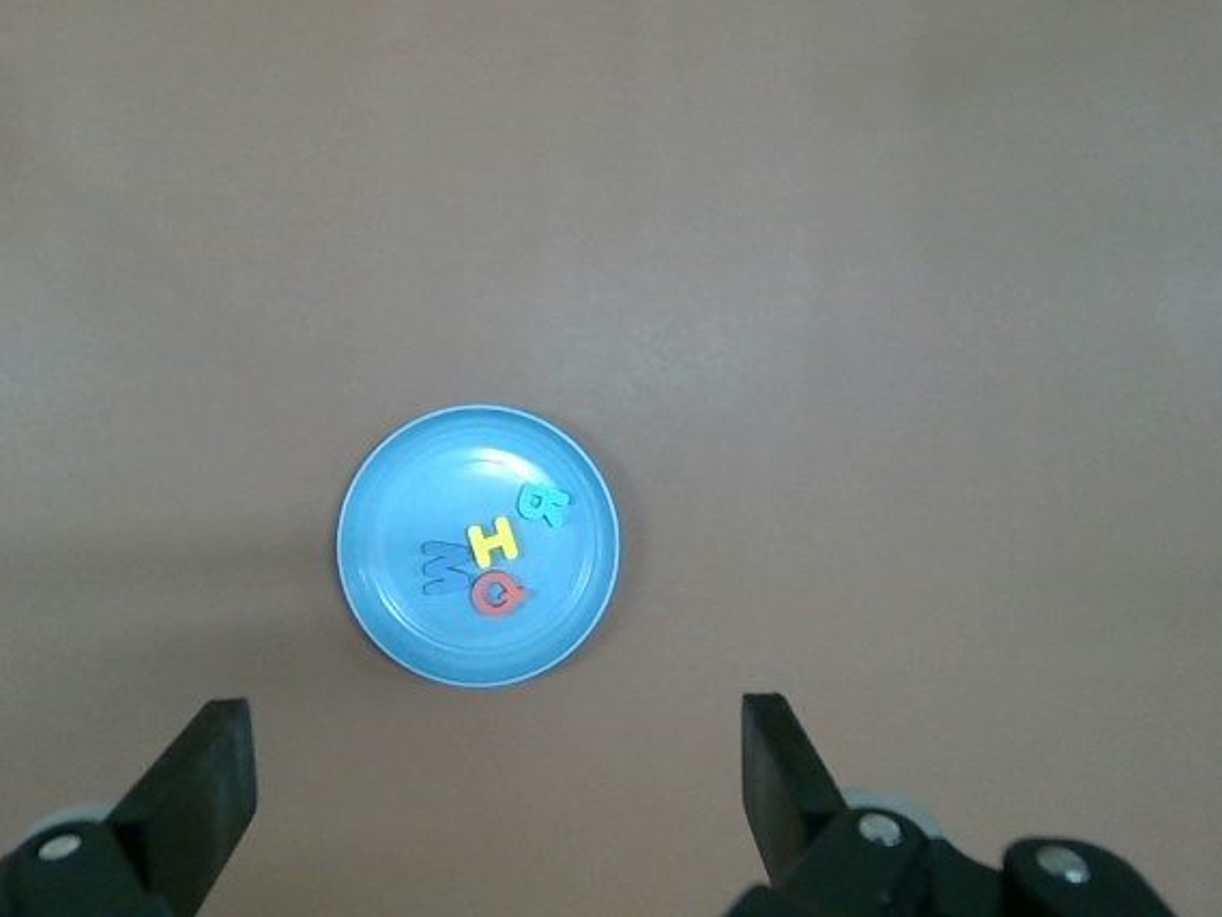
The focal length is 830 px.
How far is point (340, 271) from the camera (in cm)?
60.7
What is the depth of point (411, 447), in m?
0.593
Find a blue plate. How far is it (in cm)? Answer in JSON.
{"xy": [479, 540], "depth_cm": 59.7}
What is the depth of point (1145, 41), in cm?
63.2
